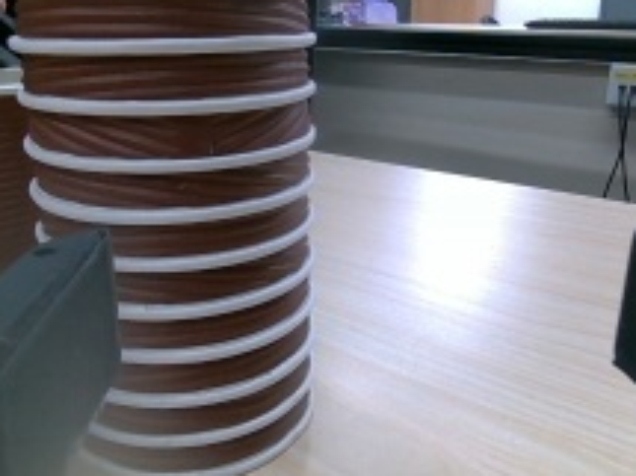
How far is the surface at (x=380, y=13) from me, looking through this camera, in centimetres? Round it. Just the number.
177
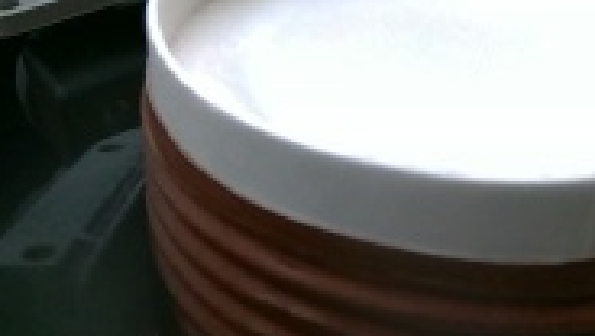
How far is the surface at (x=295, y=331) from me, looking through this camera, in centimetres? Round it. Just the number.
6
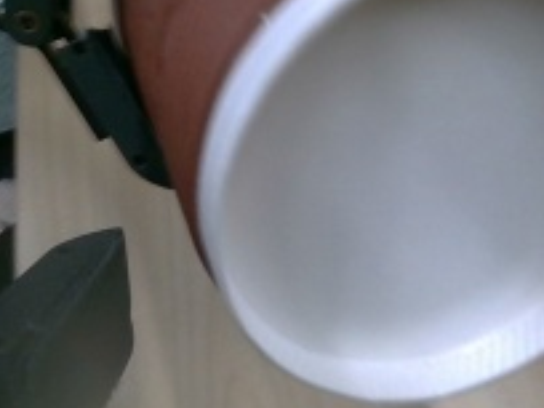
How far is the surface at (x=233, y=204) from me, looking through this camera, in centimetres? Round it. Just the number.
7
